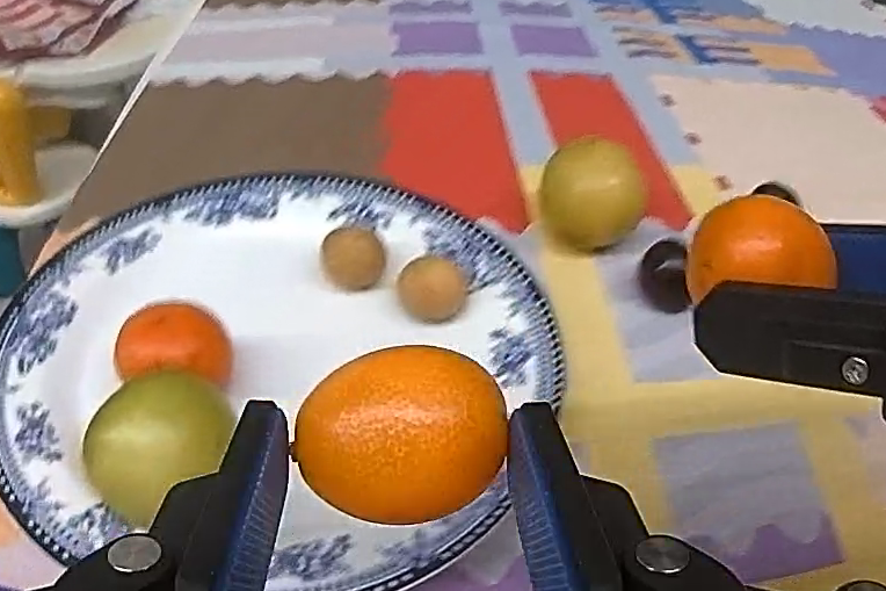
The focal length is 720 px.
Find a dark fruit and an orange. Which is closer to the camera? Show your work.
Dark fruit: pixel (666, 265), depth ≈ 27.7 cm
Orange: pixel (401, 433), depth ≈ 10.8 cm
Compare the depths: 10.8 < 27.7
Closer to the camera: orange
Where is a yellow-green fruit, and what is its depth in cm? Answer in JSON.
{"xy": [157, 433], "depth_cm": 18.0}
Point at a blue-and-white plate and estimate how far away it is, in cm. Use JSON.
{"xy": [233, 250], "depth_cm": 30.8}
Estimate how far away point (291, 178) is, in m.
0.34
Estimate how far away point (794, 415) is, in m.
0.24
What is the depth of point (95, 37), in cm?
115.9
